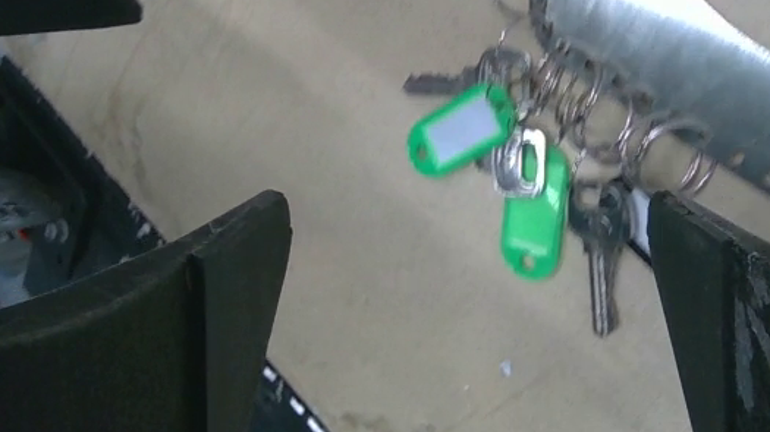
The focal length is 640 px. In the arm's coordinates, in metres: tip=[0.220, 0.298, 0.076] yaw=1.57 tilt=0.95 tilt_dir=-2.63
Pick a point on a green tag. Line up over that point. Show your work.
Green tag: at (465, 128)
Going straight down, the gripper lands at: (586, 166)
Gap right in the image ≈ -0.042 m
Gap up in the image ≈ 0.010 m
Image right, in the arm's axes = (cos(yaw), sin(yaw)) = (cos(1.57), sin(1.57)) = (0.001, 1.000)
Image up, in the arm's axes = (-sin(yaw), cos(yaw)) = (-1.000, 0.001)
Move = gap right * image right + gap up * image up = -0.042 * (0.001, 1.000) + 0.010 * (-1.000, 0.001) = (-0.010, -0.042) m
New position = tip + move = (0.220, 0.298) + (-0.010, -0.042) = (0.210, 0.256) m
Length of the move = sqrt((-0.010)^2 + (-0.042)^2) = 0.043 m
Lined up already (within 0.02 m)? 0.043 >= 0.02, so no
